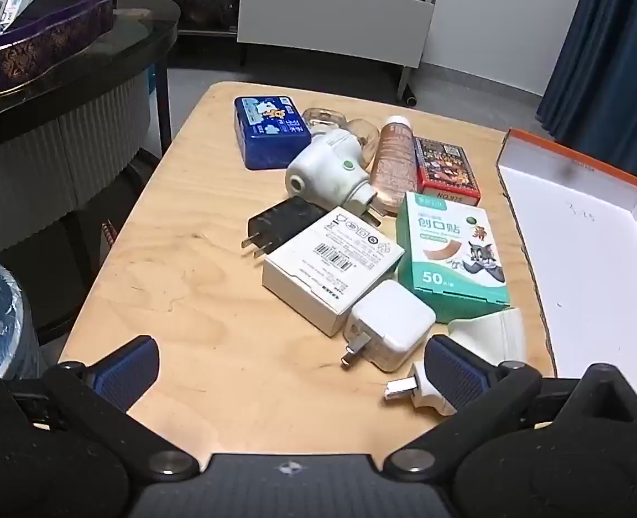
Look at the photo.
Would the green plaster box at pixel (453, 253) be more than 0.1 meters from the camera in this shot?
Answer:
yes
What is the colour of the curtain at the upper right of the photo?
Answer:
Dark blue
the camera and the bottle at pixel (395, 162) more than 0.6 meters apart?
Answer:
no
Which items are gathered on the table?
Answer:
Plug adapters, small boxes, a tin and a bottle
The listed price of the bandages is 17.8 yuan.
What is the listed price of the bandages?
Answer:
The listed price of the bandages is 17.8 yuan.
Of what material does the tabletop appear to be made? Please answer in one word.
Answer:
Wood
